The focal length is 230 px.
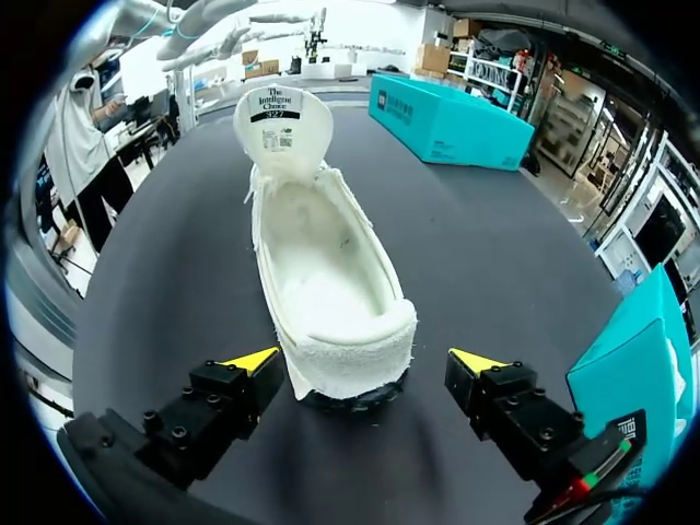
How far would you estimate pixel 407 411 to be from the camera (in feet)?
0.508

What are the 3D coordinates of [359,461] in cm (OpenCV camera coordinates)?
(-0.4, 14.4, 12.8)

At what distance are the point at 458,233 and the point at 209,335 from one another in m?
0.311

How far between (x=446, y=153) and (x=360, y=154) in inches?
6.73

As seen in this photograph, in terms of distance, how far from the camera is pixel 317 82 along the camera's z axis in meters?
1.158

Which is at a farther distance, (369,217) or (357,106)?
(357,106)

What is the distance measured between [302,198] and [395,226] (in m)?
0.133

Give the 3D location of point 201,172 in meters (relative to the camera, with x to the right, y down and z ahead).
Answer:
(-0.331, -0.197, 0.348)

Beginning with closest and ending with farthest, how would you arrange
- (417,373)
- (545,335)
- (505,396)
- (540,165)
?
(505,396), (417,373), (545,335), (540,165)

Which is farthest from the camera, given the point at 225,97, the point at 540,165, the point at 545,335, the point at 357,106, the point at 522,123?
the point at 540,165

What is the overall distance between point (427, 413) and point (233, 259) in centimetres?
24.6

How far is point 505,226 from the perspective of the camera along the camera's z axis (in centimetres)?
30.8

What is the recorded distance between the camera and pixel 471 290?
0.230m

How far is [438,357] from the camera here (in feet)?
0.605

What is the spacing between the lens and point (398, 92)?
0.404m

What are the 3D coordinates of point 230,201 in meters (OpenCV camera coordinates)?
(-0.200, -0.100, 0.288)

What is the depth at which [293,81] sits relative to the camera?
1.246m

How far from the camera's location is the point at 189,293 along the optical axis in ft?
0.639

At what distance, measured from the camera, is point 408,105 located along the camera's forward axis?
38.7cm

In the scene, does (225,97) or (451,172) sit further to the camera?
(225,97)

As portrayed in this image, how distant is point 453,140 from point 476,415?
446 mm

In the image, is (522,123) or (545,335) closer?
(545,335)

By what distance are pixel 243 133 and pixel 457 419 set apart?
0.270 metres
